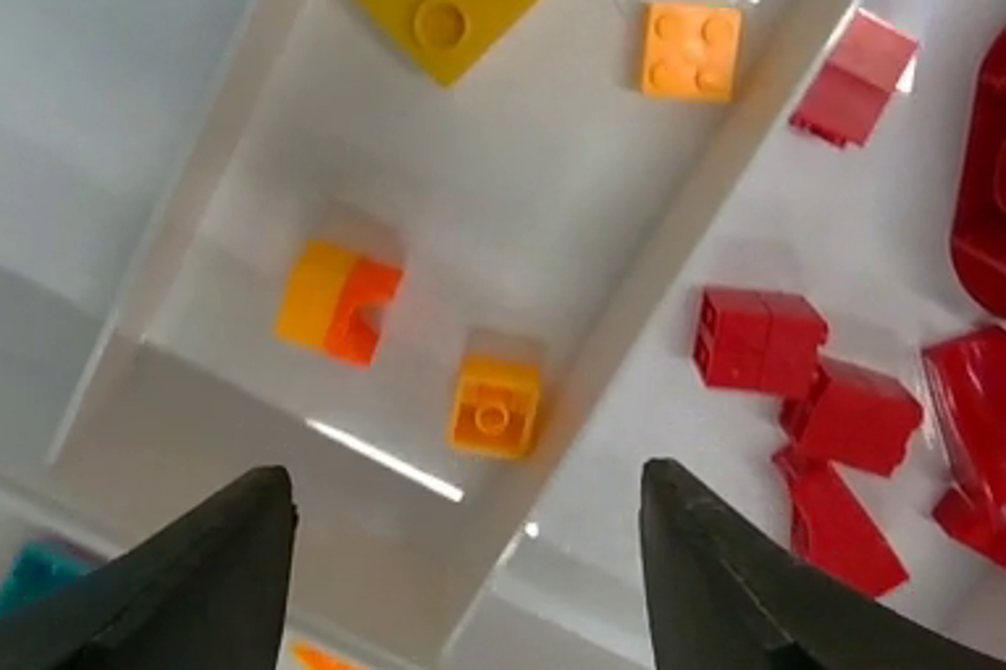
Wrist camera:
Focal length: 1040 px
If this photo were rotated 180 degrees, would the small orange lego @ (x=692, y=40) end up left of centre? Answer in JSON.
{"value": "yes"}
Which way, right or left, should you tell someone standing behind the camera and facing the same way to turn so the small orange lego @ (x=692, y=40) is straight ahead? Answer in JSON.
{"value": "right"}
